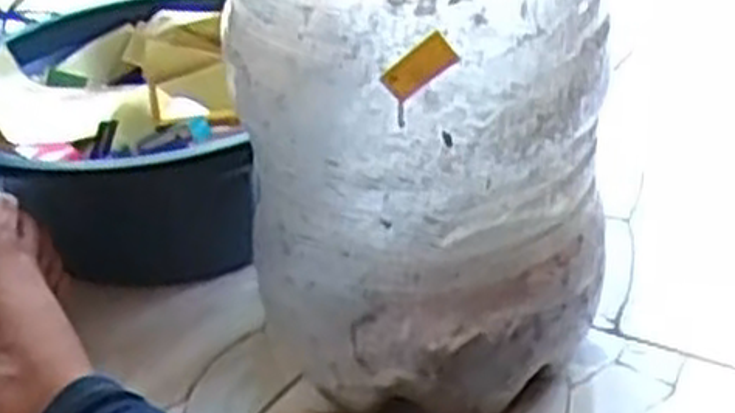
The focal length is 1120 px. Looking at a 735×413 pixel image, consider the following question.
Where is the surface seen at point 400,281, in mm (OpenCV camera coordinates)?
(21, 45, 685)

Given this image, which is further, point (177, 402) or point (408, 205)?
point (177, 402)

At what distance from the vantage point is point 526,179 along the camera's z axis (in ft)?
2.175

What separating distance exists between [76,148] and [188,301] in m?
0.193

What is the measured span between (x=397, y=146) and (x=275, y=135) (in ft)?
0.285

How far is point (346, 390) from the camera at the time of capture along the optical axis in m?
0.747

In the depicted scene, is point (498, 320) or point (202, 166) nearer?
point (498, 320)

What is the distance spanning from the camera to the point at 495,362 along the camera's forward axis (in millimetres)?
716

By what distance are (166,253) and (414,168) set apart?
356mm

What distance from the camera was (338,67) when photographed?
0.612 m

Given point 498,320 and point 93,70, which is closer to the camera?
point 498,320

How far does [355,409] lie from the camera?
765mm

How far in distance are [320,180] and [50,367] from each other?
0.234 metres

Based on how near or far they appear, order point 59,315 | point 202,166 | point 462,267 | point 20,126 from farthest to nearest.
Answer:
1. point 20,126
2. point 202,166
3. point 59,315
4. point 462,267

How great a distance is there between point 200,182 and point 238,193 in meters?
0.030

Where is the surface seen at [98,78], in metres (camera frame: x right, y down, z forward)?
(-0.256, -0.124, 1.110)

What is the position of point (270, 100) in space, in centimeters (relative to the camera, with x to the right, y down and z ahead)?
(-5.5, -6.1, 65.5)

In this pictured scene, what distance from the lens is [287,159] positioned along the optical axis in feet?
2.221

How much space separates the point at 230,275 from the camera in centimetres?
94.4

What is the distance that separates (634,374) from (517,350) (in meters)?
0.133

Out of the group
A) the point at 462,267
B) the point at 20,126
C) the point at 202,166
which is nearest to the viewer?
the point at 462,267

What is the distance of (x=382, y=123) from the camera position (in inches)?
24.35

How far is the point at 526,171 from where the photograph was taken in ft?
2.159
